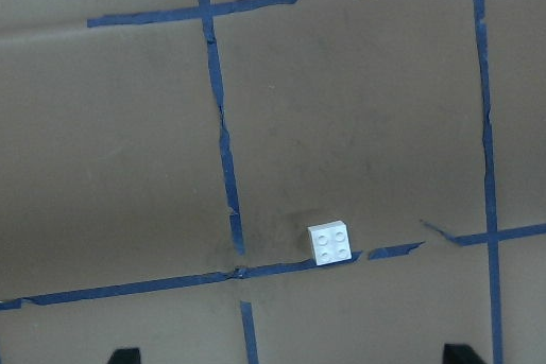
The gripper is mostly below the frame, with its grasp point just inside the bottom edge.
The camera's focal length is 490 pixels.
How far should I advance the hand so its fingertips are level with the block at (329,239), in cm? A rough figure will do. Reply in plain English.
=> The gripper's remaining advance to be level with the block at (329,239) is 28 centimetres.
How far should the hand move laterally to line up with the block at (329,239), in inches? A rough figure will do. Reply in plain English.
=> The lateral offset of the block at (329,239) from the gripper fingertips is 2 inches right.
